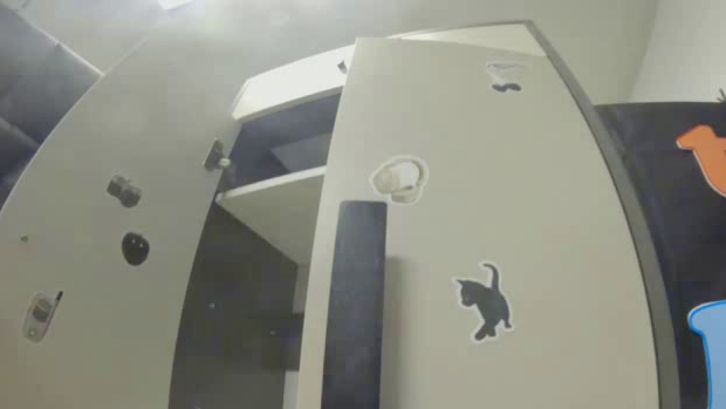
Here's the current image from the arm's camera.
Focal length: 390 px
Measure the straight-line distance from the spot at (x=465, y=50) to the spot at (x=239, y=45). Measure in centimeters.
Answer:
45.3 cm.
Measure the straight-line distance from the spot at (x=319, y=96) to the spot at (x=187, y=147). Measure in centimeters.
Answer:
20.8 cm.
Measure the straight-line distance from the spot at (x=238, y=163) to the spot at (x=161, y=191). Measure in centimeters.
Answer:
18.1 cm.
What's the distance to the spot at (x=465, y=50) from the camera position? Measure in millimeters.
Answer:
421 mm.
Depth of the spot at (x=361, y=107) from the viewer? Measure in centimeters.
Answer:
35.1 cm.
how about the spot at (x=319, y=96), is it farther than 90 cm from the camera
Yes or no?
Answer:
No.
